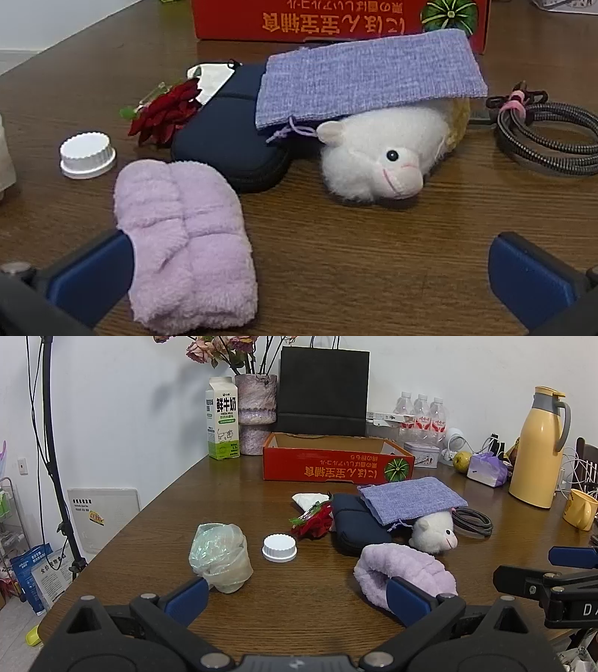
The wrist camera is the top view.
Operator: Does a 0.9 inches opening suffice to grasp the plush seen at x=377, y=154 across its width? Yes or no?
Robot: no
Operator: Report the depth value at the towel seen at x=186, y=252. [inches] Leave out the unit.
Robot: 8.6
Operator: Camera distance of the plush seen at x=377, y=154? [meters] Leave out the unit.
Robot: 0.297
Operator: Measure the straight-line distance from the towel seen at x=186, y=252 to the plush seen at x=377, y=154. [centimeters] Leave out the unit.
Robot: 12.3
